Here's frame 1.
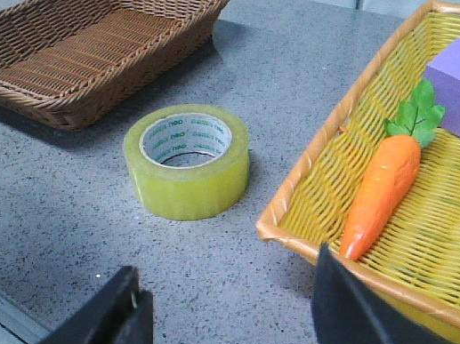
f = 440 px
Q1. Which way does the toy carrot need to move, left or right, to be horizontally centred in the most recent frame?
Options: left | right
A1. left

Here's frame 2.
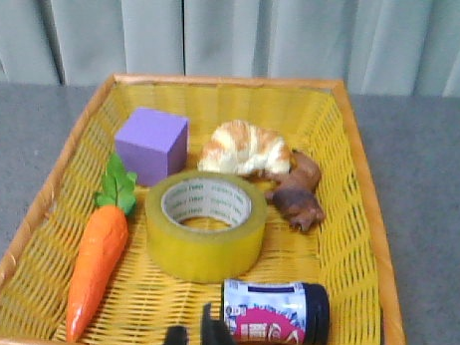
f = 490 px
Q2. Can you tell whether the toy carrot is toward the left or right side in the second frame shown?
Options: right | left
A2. left

